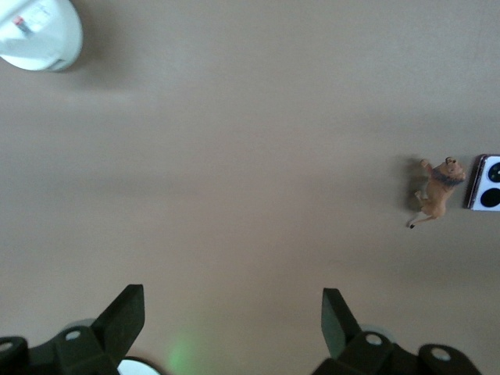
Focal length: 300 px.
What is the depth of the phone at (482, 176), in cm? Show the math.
True size: about 8.4 cm
Endpoints: (482, 155), (482, 210)
Apparent size = 210 - 155 = 55 px
Depth = focal length * true size / apparent size = 300 * 8.4 / 55 = 45.8 cm
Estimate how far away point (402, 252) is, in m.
0.51
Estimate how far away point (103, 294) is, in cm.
58.5
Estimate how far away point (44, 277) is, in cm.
58.3
